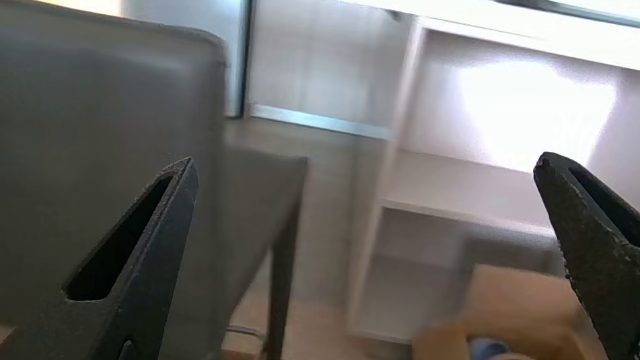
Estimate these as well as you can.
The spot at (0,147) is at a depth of 29 cm.
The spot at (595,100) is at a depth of 102 cm.
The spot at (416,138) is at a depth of 111 cm.
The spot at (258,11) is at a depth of 238 cm.
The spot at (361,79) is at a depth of 247 cm.
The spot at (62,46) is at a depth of 26 cm.
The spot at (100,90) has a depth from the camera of 27 cm.
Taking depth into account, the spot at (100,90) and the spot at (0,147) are 9 cm apart.
